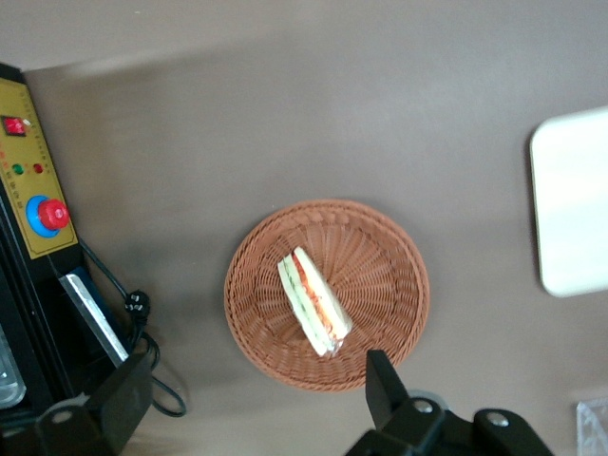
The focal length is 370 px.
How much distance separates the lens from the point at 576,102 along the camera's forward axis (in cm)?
52.2

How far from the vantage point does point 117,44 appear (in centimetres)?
51.7

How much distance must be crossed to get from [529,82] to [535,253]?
0.826 ft

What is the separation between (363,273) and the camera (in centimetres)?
56.3

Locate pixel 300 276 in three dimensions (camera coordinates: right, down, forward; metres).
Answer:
(-0.009, 0.062, 0.521)

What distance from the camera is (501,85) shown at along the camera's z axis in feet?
1.703

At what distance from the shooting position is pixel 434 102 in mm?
525

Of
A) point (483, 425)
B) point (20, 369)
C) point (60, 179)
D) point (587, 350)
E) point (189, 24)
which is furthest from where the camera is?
point (587, 350)

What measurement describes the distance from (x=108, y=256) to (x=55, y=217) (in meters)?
0.096

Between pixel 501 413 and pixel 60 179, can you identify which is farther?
pixel 60 179

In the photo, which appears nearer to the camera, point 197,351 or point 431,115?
point 431,115

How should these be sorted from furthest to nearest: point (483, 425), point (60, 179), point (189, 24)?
point (60, 179)
point (189, 24)
point (483, 425)

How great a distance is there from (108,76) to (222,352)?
45.4 cm

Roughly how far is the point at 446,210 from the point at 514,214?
103mm

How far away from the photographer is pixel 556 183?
0.541 meters

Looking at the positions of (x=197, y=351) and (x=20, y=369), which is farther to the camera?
(x=197, y=351)

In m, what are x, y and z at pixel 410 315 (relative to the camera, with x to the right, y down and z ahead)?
(0.154, 0.123, 0.546)

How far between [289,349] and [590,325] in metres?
0.483

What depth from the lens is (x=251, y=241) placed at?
20.21 inches

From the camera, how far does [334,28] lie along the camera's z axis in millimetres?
508

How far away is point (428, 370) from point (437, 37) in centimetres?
50.7

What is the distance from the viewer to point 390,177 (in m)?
0.546

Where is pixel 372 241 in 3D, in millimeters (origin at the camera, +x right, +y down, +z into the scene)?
(99, 13, 555)
